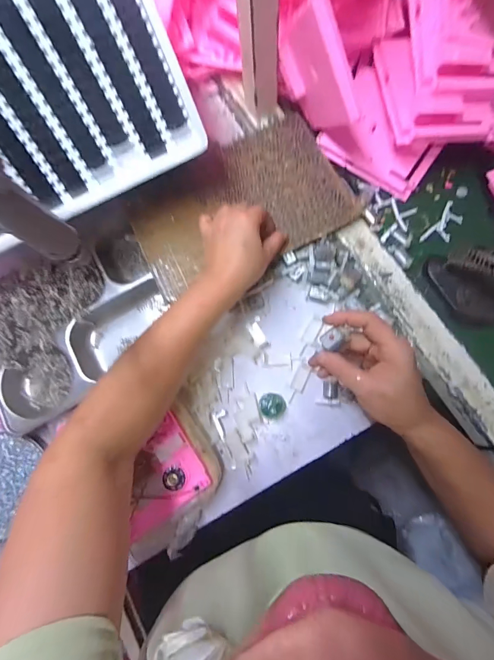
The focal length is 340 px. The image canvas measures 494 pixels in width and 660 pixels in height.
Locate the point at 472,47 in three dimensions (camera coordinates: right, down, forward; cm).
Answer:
(25.2, -31.5, 37.7)

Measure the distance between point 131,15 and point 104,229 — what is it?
0.249 metres

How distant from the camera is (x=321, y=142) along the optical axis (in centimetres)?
48.9

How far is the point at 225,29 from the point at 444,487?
25.91 inches

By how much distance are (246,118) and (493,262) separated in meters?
0.405

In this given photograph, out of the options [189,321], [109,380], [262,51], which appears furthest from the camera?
[262,51]

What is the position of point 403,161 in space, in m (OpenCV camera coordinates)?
(0.215, -0.232, 0.466)

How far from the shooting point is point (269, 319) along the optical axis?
474mm

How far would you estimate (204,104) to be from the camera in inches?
21.74

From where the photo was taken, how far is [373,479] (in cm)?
94.3

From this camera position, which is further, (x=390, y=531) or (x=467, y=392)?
(x=390, y=531)

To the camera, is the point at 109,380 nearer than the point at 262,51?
Yes

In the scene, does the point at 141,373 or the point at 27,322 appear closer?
the point at 141,373

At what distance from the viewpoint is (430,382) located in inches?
18.20

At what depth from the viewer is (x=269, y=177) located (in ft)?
1.576

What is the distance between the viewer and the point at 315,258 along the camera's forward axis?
1.519 feet

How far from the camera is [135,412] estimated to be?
12.31 inches

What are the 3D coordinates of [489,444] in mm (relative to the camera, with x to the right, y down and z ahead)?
(297, 140, 415)

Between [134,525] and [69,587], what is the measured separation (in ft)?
0.639

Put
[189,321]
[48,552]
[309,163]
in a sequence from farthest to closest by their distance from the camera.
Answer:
[309,163] → [189,321] → [48,552]

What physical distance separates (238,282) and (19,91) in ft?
0.920

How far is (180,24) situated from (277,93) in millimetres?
175

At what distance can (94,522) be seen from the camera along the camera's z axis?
25.7cm
